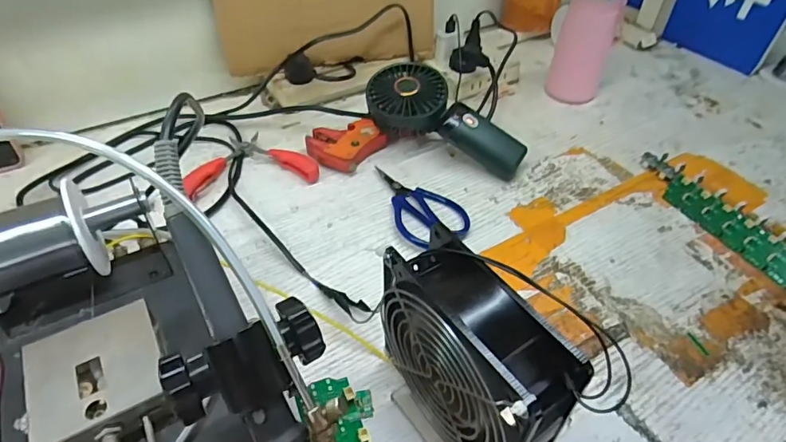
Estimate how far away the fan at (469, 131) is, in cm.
52.2
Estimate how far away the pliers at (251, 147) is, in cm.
52.0
